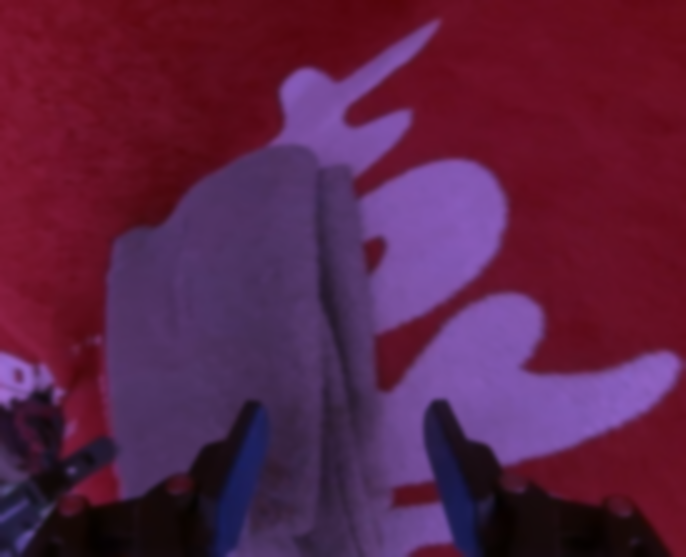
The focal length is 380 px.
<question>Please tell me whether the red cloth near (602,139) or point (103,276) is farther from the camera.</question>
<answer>point (103,276)</answer>
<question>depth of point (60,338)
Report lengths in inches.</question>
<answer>approx. 15.9in</answer>
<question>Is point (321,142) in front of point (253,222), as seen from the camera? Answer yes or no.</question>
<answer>no</answer>
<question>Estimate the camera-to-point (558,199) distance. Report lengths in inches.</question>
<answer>approx. 5.2in</answer>
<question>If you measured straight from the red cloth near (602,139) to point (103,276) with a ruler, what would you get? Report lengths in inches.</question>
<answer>approx. 17.5in</answer>
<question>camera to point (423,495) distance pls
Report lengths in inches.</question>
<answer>approx. 5.7in</answer>
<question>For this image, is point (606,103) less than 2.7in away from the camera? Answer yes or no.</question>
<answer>no</answer>
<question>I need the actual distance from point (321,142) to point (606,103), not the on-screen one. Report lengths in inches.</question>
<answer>approx. 6.3in</answer>
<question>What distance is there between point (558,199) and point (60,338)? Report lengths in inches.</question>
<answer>approx. 21.6in</answer>
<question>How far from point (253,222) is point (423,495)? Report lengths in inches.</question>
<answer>approx. 5.8in</answer>
